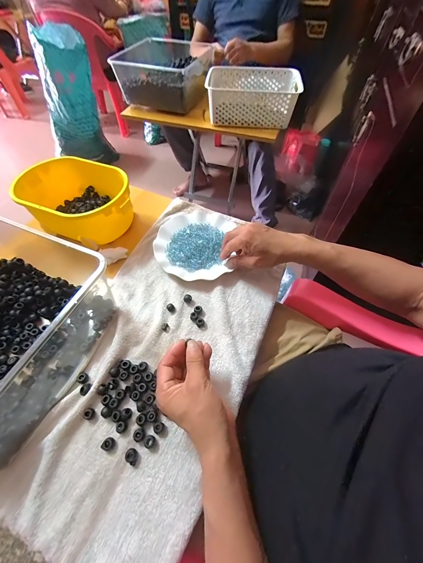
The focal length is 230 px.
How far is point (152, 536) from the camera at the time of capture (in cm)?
27.4

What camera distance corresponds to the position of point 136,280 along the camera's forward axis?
46.4cm

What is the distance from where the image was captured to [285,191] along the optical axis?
4.324 ft

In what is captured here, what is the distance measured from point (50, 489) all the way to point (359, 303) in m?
0.57

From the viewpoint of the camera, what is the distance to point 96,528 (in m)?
0.28

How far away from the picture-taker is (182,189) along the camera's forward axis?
1.40 m

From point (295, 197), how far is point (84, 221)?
1188mm

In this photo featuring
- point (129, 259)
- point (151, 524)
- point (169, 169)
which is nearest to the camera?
point (151, 524)

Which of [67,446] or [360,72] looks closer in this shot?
[67,446]

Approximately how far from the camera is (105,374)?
361mm

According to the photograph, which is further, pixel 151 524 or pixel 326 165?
pixel 326 165

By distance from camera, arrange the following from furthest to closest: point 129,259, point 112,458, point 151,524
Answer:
point 129,259, point 112,458, point 151,524

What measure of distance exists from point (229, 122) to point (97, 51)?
4.161ft

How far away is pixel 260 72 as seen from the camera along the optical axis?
83.1 centimetres

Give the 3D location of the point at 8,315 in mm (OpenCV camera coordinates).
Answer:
(-356, 60, 412)

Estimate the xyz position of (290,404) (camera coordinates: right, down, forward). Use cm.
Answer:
(12.6, 19.7, 37.6)

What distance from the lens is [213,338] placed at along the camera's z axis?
40.5 centimetres

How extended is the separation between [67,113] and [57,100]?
6.3 cm

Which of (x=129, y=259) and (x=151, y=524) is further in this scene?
(x=129, y=259)

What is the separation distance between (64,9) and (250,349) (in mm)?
2055

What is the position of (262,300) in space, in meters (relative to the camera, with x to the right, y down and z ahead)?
(0.096, 0.035, 0.441)

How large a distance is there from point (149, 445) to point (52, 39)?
1942 millimetres

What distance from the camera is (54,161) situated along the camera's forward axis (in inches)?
20.49
